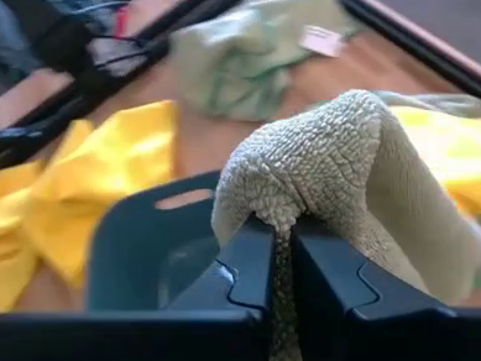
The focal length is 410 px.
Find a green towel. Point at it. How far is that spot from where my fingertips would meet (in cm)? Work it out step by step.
Where the fingertips would meet: at (288, 232), depth ~ 10.9 cm
Green towel: at (238, 51), depth ~ 54.7 cm
Ahead = object depth - fingertip depth = 54.7 - 10.9 = 43.8 cm
Right of the fingertips ~ -2.5 cm
Down from the fingertips ~ -17.1 cm
Total distance = sqrt(ahead**2 + right**2 + down**2) = sqrt(43.8**2 + (-2.5)**2 + (-17.1)**2) = 47.1 cm
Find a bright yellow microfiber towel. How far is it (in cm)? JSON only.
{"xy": [22, 219], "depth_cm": 50.7}
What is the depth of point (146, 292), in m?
0.45
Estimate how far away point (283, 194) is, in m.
0.10
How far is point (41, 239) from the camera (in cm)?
50.3
